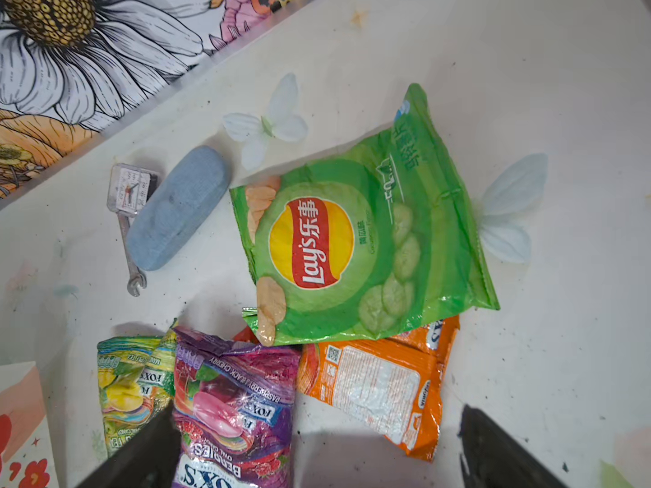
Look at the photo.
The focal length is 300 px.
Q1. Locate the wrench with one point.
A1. x=134, y=278

